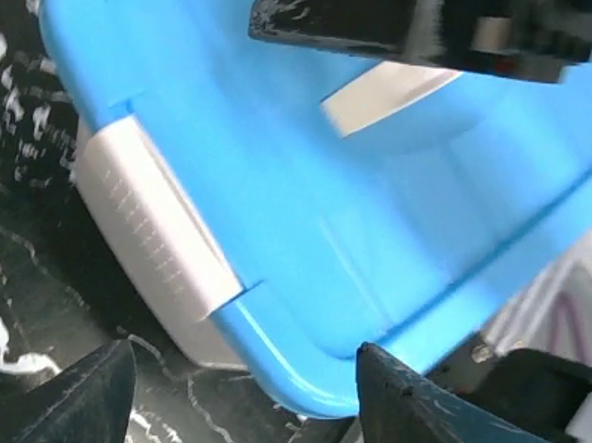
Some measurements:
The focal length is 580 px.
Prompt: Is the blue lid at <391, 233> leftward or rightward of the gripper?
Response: right

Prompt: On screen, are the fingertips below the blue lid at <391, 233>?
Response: yes

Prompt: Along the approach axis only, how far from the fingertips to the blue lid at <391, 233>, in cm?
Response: 10.8 centimetres

